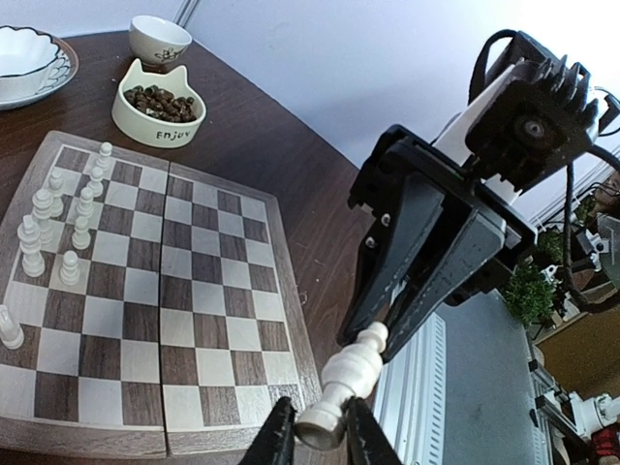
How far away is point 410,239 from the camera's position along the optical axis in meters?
0.133

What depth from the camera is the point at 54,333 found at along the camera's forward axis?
0.536ft

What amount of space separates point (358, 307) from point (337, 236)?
0.368 meters

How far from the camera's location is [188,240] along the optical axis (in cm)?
28.6

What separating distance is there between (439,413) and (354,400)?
37.9cm

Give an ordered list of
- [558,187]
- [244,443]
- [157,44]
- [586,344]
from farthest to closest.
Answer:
[586,344]
[558,187]
[157,44]
[244,443]

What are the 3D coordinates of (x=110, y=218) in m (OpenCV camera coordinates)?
(-0.180, -0.020, 0.243)

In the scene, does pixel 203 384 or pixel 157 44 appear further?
pixel 157 44

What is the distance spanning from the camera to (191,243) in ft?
0.938

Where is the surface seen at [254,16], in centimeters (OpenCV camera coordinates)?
(-15.2, -52.8, 63.1)

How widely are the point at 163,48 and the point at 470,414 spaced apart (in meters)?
0.754

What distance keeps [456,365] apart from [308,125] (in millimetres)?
595

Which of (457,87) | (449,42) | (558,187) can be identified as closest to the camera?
(449,42)

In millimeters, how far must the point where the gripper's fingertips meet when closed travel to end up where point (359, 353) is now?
23

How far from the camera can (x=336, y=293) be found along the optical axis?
412 mm

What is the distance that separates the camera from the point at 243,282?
0.299m

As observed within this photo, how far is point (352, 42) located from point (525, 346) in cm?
88.3

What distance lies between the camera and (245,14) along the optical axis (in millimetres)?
631

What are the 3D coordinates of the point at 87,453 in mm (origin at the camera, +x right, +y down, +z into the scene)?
(-141, 129, 135)

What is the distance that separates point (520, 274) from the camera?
81.5 centimetres

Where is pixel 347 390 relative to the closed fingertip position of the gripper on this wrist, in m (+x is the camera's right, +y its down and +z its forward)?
(0.007, -0.009, -0.003)

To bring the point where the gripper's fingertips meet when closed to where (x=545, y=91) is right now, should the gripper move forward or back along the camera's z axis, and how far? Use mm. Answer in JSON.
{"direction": "back", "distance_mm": 17}

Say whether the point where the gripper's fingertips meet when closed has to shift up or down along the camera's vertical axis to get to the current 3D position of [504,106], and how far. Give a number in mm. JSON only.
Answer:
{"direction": "up", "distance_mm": 99}

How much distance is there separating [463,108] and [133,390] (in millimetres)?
723

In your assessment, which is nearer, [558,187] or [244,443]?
[244,443]

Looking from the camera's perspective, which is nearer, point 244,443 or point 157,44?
point 244,443

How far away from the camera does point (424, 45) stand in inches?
22.44
